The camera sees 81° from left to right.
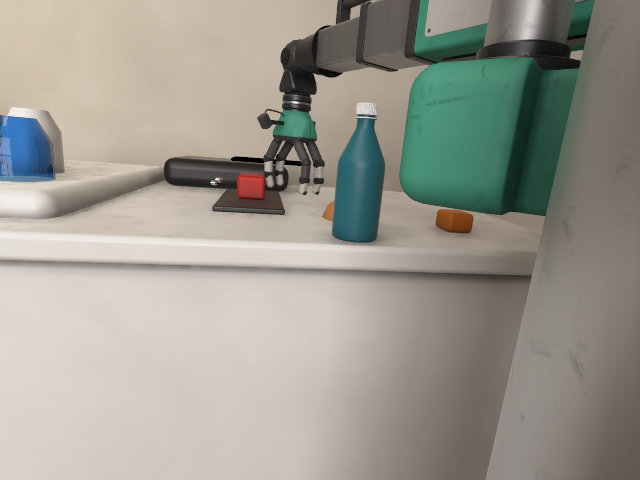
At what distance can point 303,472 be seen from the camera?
650mm

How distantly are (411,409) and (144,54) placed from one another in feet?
4.490

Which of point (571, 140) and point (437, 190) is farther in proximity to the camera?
point (437, 190)

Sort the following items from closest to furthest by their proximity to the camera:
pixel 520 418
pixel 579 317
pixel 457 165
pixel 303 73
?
1. pixel 579 317
2. pixel 520 418
3. pixel 457 165
4. pixel 303 73

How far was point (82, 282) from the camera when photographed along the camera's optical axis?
20.33 inches

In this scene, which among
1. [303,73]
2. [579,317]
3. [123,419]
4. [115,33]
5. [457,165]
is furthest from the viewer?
[115,33]

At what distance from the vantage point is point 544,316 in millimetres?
109

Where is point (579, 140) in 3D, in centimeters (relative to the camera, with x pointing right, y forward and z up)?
(7.0, 10.1, 2.7)

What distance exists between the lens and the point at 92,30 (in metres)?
1.248

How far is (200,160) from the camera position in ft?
3.402

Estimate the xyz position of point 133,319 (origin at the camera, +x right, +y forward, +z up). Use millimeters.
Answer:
(-270, 540, -115)

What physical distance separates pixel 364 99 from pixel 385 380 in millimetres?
1119

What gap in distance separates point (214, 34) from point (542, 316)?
147.1cm

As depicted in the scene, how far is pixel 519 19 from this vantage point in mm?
241

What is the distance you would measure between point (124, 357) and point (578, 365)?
1.955 ft

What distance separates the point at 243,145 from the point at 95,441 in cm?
106.8

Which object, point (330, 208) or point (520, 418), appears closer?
point (520, 418)

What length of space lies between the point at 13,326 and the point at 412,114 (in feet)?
1.952

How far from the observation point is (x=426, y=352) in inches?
24.66

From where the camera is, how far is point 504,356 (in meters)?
0.652

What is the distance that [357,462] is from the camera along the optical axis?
2.171ft

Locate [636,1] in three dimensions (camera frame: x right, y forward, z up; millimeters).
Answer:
(72, 85, 55)

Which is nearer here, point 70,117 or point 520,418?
point 520,418
